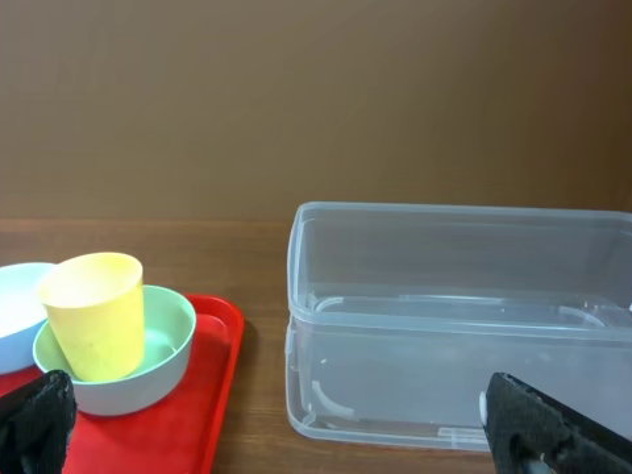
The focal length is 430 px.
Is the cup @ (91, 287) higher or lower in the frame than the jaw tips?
Higher.
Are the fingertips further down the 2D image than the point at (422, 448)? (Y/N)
N.
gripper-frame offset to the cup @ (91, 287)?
14.0 centimetres left, 9.4 centimetres down, 19.7 centimetres forward.
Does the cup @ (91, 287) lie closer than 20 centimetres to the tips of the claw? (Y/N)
N.
